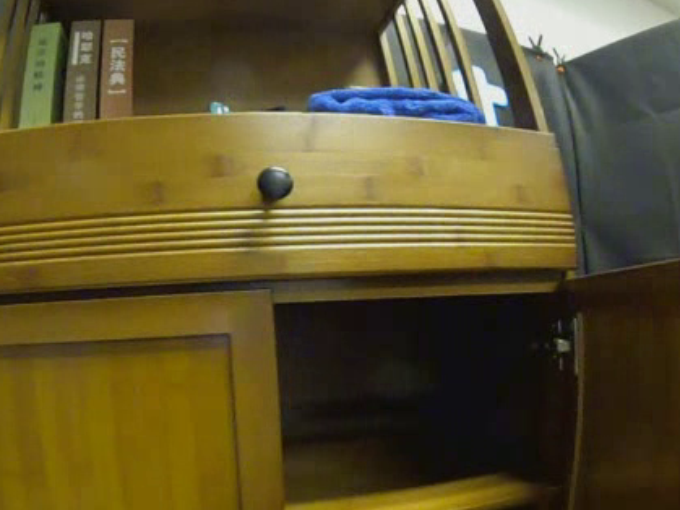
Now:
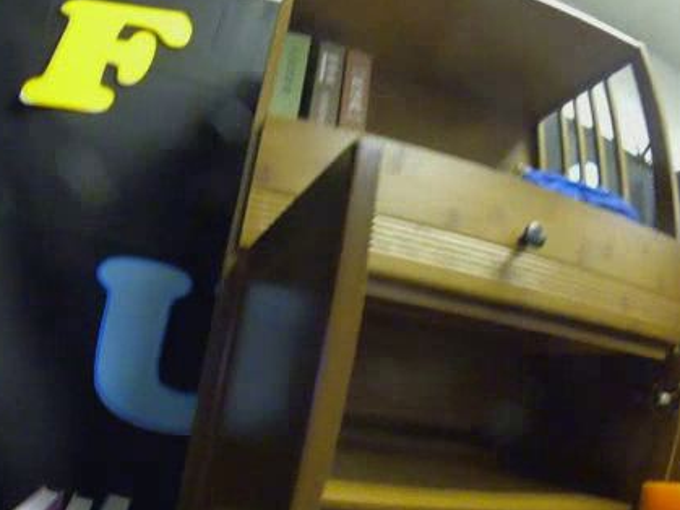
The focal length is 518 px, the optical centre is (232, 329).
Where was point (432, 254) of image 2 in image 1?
[141, 242]
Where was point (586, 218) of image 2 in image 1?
[377, 139]
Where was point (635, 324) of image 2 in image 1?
[486, 257]
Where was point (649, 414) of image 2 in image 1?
[553, 365]
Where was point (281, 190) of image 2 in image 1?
out of view
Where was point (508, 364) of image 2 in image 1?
[397, 318]
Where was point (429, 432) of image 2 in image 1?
[319, 413]
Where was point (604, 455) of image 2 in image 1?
[511, 421]
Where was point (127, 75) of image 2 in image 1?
out of view
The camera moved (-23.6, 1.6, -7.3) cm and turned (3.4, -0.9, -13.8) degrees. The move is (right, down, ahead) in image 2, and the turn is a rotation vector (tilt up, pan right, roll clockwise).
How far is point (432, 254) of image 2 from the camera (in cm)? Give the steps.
Same point in image 1: (141, 242)
Lens distortion: too large to triangulate
Depth ≈ 45.5 cm
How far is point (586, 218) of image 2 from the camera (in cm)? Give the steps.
Same point in image 1: (377, 139)
Lens distortion: too large to triangulate
Depth ≈ 46.8 cm
